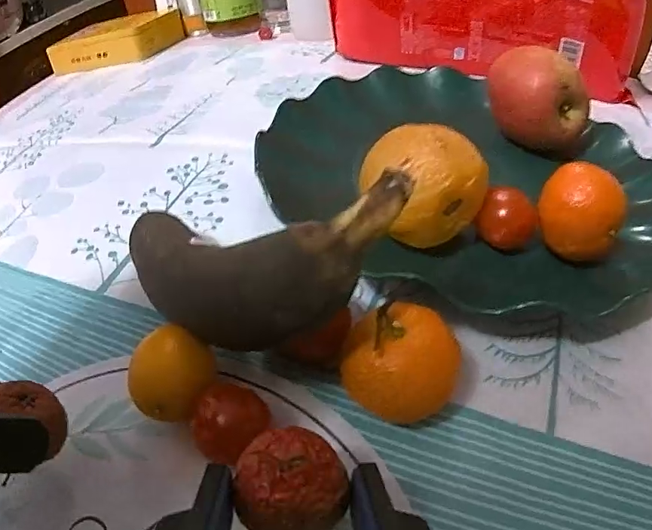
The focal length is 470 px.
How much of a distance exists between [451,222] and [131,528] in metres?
0.17

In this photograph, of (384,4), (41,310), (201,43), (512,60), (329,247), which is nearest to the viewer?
(329,247)

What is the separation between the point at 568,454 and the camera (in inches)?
5.46

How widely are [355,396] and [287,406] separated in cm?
2.8

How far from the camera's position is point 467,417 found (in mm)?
153

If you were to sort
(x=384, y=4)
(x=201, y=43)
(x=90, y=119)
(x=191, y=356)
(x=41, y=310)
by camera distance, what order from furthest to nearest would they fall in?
(x=201, y=43), (x=90, y=119), (x=384, y=4), (x=41, y=310), (x=191, y=356)

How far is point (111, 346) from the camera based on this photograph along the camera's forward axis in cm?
18.5

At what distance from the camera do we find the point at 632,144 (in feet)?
0.83

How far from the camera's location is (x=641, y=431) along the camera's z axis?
14.2 cm

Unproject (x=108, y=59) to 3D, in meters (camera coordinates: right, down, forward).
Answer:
(-0.278, -0.290, 0.525)

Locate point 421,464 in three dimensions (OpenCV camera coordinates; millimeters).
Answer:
(33, 65, 141)

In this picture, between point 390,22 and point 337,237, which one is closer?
point 337,237

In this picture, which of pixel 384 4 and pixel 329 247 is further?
pixel 384 4

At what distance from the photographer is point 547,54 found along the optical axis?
24.3cm

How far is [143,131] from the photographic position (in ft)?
1.13

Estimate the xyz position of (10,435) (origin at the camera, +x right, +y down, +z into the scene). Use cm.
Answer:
(-9.3, 4.6, 10.5)

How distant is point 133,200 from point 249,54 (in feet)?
0.92

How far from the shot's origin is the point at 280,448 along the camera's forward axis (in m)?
0.11

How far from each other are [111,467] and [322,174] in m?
0.18

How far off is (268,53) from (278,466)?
45.9cm

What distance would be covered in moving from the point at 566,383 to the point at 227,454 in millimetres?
131

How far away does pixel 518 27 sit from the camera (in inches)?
13.45

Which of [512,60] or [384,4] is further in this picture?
[384,4]
